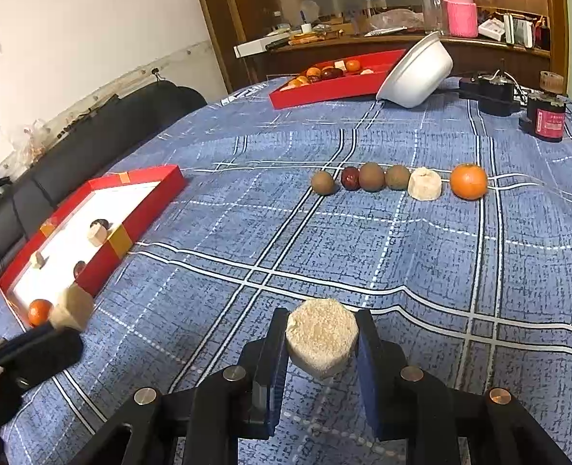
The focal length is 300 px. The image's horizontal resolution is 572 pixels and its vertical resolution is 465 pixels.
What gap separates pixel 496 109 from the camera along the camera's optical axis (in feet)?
1.065

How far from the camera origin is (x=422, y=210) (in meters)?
0.215

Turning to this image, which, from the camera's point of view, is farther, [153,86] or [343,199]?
[153,86]

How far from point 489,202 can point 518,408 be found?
200 millimetres

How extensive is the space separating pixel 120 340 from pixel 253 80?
1360 millimetres

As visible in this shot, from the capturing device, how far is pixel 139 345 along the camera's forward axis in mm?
186

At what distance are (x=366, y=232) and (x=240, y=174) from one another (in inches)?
7.35

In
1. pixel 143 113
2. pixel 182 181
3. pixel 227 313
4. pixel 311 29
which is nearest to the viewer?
pixel 227 313

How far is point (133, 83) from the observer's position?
4.266 ft

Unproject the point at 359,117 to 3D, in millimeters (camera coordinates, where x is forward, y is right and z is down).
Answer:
(408, 105, -173)

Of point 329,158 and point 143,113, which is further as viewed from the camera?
point 143,113

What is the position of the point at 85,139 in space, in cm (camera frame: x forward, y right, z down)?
(108.8, -93.6, -43.4)

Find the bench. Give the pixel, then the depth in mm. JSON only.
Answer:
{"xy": [541, 271], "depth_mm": 137}

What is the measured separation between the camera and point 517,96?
0.312 meters

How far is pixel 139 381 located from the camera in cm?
16.2

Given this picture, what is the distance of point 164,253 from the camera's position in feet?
0.869

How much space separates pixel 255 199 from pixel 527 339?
259 millimetres

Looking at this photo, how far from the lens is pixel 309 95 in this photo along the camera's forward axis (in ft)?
1.619
